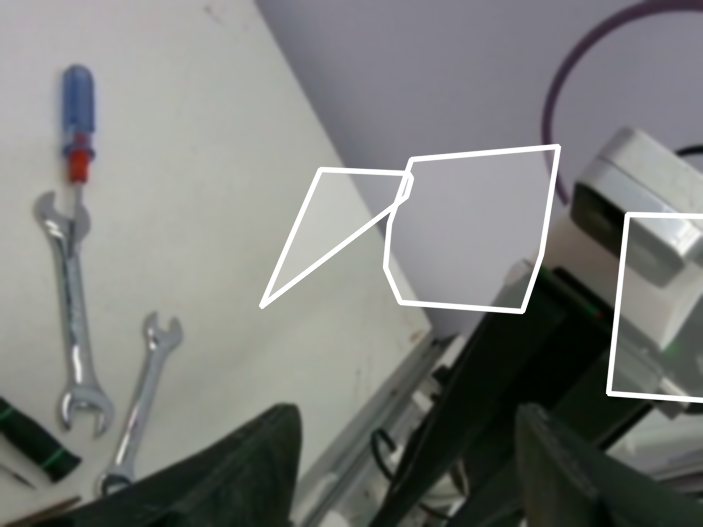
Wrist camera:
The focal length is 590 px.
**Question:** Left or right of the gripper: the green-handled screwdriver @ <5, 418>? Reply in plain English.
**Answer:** Confirmed: left.

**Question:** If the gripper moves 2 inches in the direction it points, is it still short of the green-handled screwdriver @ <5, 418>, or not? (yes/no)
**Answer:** yes

